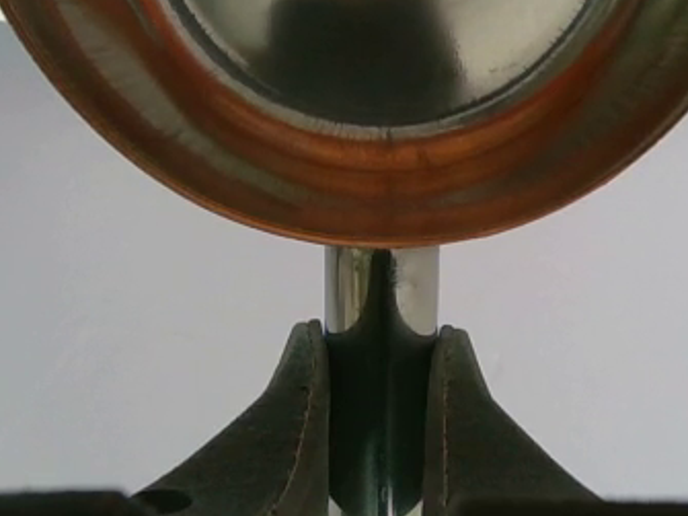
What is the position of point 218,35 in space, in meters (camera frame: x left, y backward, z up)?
(0.021, -0.137, 0.037)

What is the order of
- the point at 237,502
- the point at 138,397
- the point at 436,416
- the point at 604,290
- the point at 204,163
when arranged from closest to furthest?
1. the point at 237,502
2. the point at 436,416
3. the point at 204,163
4. the point at 138,397
5. the point at 604,290

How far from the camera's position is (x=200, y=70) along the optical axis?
0.440 feet

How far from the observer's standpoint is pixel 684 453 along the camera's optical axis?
1.760 ft

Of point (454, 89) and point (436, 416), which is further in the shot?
point (454, 89)

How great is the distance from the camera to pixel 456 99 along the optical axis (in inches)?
5.46

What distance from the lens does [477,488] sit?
76 mm

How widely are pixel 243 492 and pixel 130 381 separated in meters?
0.39

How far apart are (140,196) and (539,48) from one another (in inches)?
13.90

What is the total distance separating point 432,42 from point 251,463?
0.273 feet

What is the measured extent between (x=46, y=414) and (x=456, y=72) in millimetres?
361

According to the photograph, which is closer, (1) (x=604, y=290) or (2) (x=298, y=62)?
(2) (x=298, y=62)

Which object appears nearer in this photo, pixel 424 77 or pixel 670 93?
pixel 670 93

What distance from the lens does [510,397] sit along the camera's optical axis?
0.51 m

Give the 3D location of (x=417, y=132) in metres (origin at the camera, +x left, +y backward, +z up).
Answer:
(-0.013, -0.138, 0.022)

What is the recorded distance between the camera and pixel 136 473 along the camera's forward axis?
44.3 cm

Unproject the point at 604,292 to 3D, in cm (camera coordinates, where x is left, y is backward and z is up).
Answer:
(-17.7, -53.4, -2.4)

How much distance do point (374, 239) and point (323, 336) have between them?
22mm

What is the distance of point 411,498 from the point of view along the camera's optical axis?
11.9 centimetres

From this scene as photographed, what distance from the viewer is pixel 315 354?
126 millimetres

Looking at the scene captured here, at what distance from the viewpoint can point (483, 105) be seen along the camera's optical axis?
0.14 meters

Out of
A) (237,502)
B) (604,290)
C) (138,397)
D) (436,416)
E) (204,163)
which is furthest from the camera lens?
(604,290)
